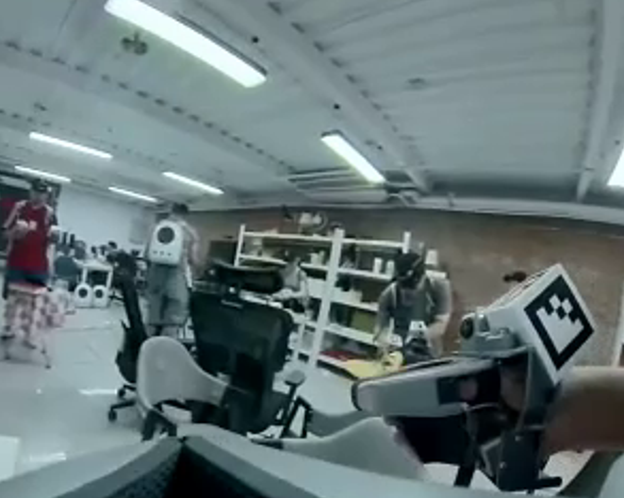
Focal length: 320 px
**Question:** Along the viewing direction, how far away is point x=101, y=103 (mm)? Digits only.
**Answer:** 3109

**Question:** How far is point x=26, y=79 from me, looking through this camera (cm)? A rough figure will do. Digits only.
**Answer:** 240

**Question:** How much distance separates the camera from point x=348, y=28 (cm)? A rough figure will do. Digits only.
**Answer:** 220

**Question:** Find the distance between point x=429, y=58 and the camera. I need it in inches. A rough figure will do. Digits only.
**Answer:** 95

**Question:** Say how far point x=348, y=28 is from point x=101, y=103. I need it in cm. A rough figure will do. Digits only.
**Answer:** 284

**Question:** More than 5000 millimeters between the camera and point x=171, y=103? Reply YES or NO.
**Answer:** NO

